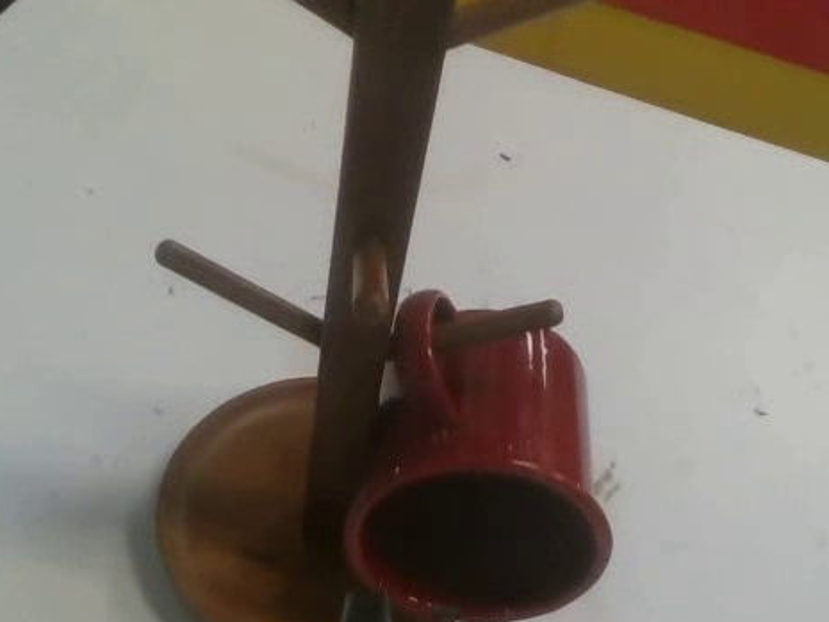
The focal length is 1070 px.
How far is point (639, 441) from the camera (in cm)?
55.2
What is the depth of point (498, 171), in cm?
65.2
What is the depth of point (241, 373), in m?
0.539
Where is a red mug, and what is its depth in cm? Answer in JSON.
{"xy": [476, 524], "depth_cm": 46.4}
